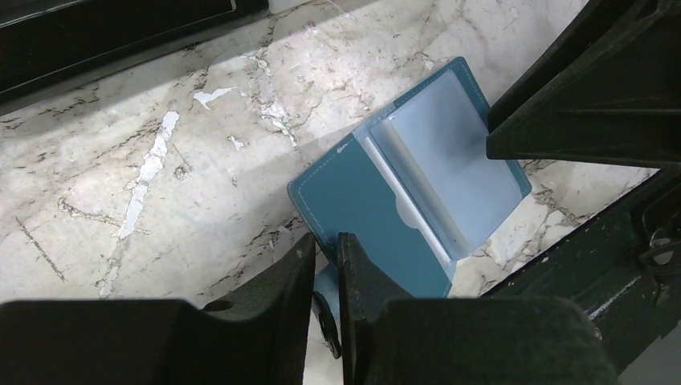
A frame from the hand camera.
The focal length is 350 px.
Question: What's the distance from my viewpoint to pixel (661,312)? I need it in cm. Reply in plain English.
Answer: The distance between the lens and pixel (661,312) is 29.1cm.

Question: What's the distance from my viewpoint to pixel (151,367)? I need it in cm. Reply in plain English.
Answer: The distance between the lens and pixel (151,367) is 3.0cm.

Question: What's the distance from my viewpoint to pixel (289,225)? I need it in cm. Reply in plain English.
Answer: The distance between the lens and pixel (289,225) is 18.5cm.

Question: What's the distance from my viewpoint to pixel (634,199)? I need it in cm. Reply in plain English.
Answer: The distance between the lens and pixel (634,199) is 28.3cm.

